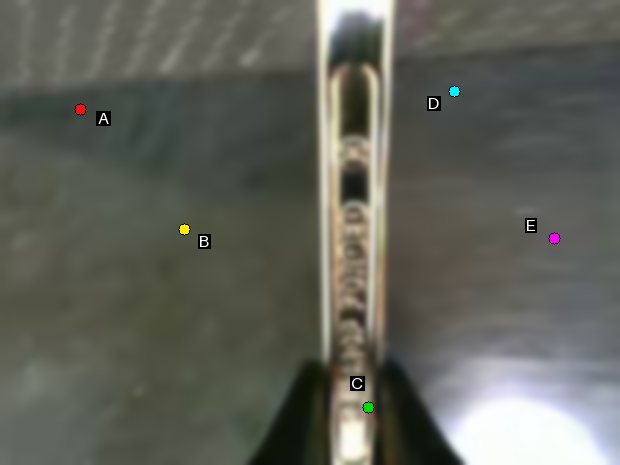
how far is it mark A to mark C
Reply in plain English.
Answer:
Looks like 11.1 in.
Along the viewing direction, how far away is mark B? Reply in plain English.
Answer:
Somewhere near 9.8 in.
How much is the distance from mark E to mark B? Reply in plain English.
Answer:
It's about 8.0 in.
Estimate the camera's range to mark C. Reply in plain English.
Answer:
3.3 in, roughly.
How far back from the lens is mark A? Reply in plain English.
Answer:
The depth is 11.2 in.
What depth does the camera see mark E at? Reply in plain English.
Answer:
It's about 8.0 in away.
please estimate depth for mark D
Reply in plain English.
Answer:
Depth: 9.1 in.
